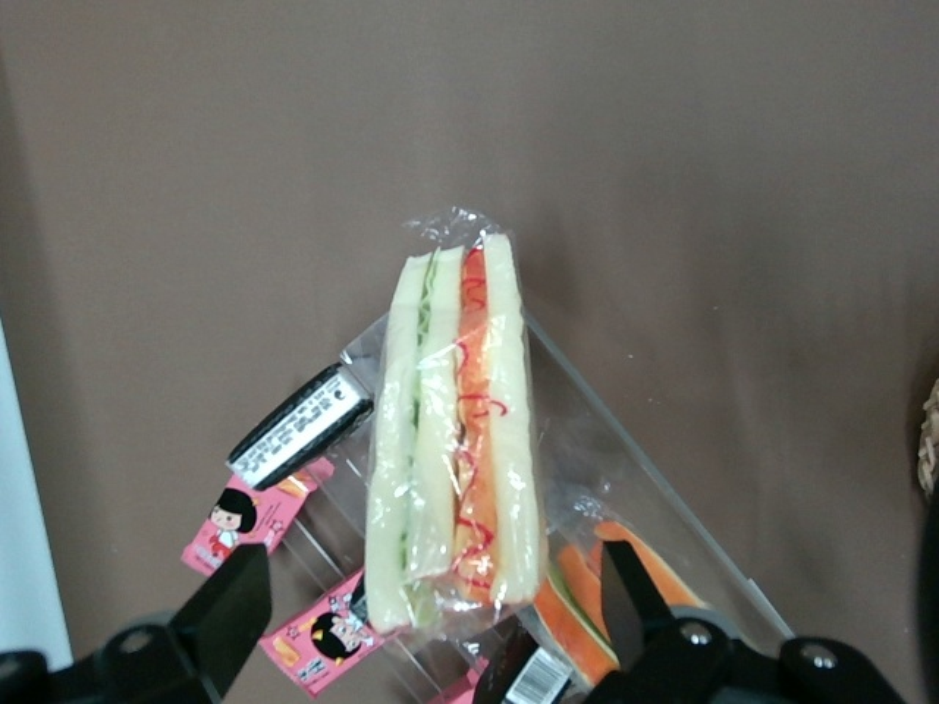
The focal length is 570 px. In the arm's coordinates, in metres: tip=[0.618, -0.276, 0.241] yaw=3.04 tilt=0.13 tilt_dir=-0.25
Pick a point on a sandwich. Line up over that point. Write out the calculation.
Sandwich: pixel (455, 440)
Going straight down, the gripper lands at: (441, 544)
Offset right in the image ≈ 0.001 m
Offset up in the image ≈ 0.022 m
Image right, in the arm's axes = (cos(yaw), sin(yaw)) = (cos(3.04), sin(3.04)) = (-0.995, 0.101)
Image up, in the arm's axes = (-sin(yaw), cos(yaw)) = (-0.101, -0.995)
Move = offset right · image right + offset up · image up = 0.001 · (-0.995, 0.101) + 0.022 · (-0.101, -0.995) = (-0.003, -0.022) m
Goal = tip + move = (0.618, -0.276) + (-0.003, -0.022) = (0.615, -0.298) m
Length of the move = √((-0.003)² + (-0.022)²) = 0.022 m
Lined up already (within 0.02 m)? 0.022 ≥ 0.02, so no
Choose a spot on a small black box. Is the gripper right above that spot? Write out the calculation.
Small black box: pixel (301, 426)
Going straight down, the gripper lands at: (441, 544)
Offset right in the image ≈ -0.089 m
Offset up in the image ≈ 0.007 m
Image right, in the arm's axes = (cos(yaw), sin(yaw)) = (cos(3.04), sin(3.04)) = (-0.995, 0.101)
Image up, in the arm's axes = (-sin(yaw), cos(yaw)) = (-0.101, -0.995)
Move = offset right · image right + offset up · image up = -0.089 · (-0.995, 0.101) + 0.007 · (-0.101, -0.995) = (0.088, -0.016) m
Goal = tip + move = (0.618, -0.276) + (0.088, -0.016) = (0.706, -0.292) m
Length of the move = √(0.088² + (-0.016)²) = 0.089 m
Lined up (within 0.02 m)? 0.089 ≥ 0.02, so no
